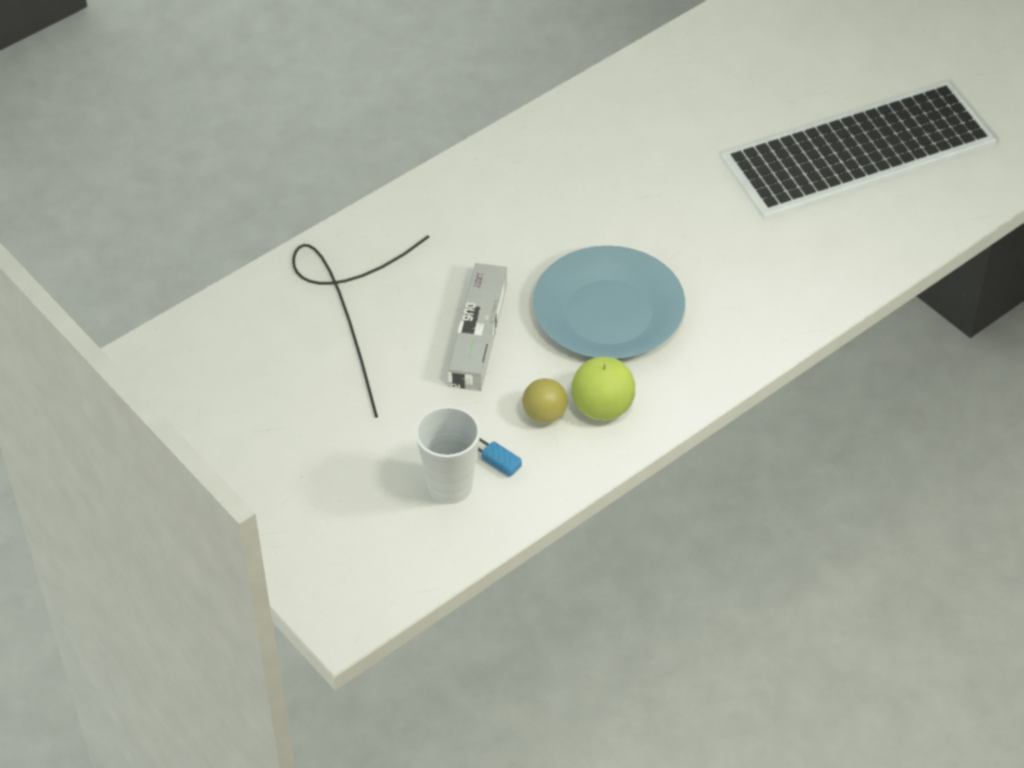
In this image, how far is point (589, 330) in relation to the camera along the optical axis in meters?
2.922

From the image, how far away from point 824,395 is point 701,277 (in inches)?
42.04

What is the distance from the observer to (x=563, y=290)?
2961mm

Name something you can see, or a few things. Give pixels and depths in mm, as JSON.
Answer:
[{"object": "plate", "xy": [609, 301], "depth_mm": 2954}, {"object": "plug", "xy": [500, 458], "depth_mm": 2773}]

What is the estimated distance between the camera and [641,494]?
3.861 meters

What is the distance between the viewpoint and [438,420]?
8.921ft

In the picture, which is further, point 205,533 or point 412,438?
point 412,438

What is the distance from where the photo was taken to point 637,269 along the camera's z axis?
297.8 centimetres

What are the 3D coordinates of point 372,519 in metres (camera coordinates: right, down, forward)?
(-0.168, 0.163, 2.736)

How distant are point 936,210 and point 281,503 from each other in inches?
38.56

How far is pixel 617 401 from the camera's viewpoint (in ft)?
9.134

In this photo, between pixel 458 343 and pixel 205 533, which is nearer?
pixel 205 533

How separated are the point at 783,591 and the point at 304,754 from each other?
0.825 metres

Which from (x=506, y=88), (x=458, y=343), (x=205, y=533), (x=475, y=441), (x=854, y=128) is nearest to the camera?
(x=205, y=533)

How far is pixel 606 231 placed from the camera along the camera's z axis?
3041mm

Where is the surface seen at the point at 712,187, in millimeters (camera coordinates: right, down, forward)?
(272, -267, 3093)

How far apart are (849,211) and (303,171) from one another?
156.9 centimetres

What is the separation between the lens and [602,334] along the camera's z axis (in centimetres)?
291.8
